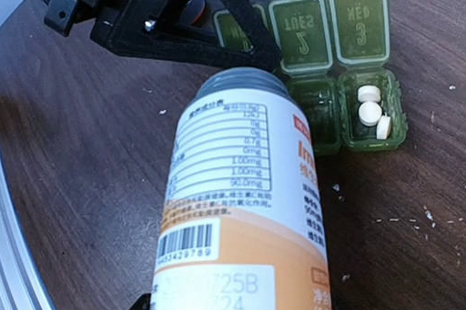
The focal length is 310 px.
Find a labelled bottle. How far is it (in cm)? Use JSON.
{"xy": [241, 296], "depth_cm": 6.1}
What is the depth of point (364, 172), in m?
0.144
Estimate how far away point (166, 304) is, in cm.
6.6
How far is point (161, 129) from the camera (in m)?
0.197
